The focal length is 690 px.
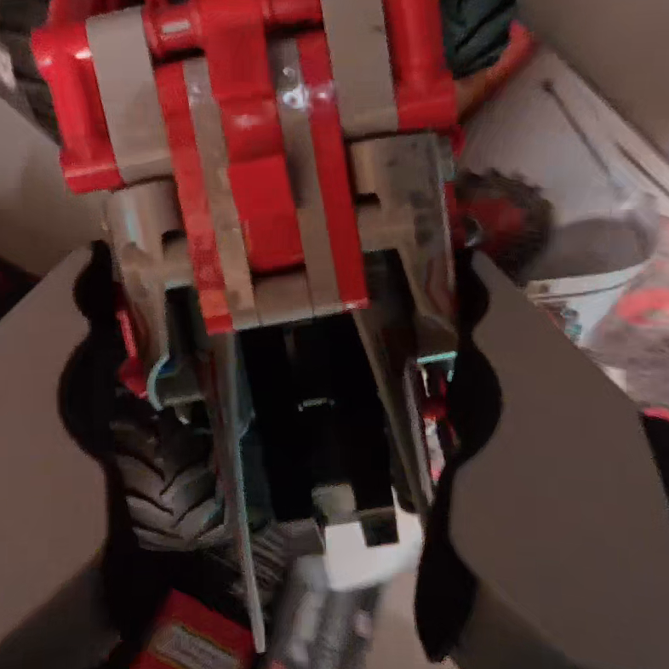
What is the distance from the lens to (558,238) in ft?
0.74

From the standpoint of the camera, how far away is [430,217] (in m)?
0.10

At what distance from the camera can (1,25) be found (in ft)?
0.42

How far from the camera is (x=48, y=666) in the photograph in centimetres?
6.4
